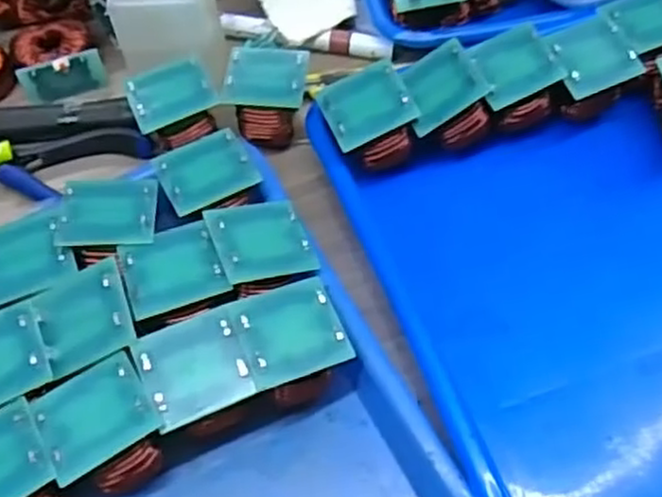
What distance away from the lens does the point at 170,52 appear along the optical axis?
44.1 cm

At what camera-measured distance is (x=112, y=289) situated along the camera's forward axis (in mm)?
343

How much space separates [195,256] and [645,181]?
268 millimetres

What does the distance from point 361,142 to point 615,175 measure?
160 millimetres

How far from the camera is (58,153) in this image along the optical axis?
0.457 metres

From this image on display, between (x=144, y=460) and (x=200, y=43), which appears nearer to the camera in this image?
(x=144, y=460)

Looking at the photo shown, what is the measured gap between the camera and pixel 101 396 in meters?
0.328

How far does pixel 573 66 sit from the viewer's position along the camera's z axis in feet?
1.354

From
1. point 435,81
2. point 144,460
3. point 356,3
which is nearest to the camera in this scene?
point 144,460

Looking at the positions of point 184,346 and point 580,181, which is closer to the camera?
point 184,346

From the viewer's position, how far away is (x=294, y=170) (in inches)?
17.75

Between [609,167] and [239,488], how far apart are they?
11.14 inches

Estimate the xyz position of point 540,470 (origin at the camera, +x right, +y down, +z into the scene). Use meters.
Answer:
(0.098, 0.104, 0.337)

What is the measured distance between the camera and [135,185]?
388 mm

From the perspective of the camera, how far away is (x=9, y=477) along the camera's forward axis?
30.7 cm

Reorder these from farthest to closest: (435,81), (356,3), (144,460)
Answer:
(356,3)
(435,81)
(144,460)

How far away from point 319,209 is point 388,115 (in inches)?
2.90

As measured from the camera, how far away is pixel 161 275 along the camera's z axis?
35.7 centimetres

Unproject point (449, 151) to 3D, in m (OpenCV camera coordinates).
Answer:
(0.071, -0.058, 0.434)

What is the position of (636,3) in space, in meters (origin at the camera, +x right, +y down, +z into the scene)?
(0.188, -0.151, 0.443)

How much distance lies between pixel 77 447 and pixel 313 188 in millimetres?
202

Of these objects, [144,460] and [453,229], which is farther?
[453,229]

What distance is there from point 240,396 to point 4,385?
10.7 centimetres
